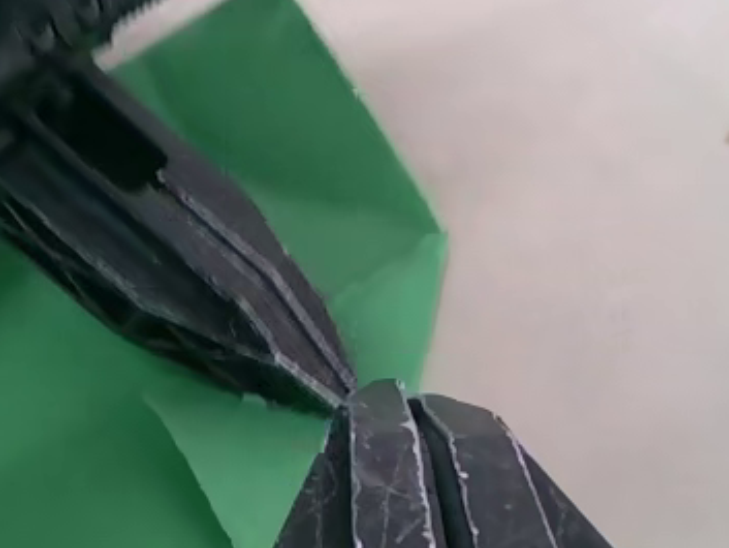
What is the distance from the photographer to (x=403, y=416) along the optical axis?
81 millimetres

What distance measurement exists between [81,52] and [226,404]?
63 millimetres

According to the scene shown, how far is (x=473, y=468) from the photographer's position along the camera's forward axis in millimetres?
72

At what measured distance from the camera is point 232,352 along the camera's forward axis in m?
0.13

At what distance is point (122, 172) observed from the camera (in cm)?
13.1

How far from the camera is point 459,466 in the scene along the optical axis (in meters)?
0.07

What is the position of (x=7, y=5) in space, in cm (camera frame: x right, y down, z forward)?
(-5.3, -4.0, 12.1)

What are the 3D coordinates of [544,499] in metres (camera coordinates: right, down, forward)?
(0.016, 0.020, 0.070)

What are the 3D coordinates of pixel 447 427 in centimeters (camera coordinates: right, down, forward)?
(0.8, 1.5, 7.9)

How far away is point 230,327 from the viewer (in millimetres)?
128

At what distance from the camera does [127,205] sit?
0.13 metres

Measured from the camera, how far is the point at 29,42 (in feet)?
0.40

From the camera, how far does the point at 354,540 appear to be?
0.209 ft
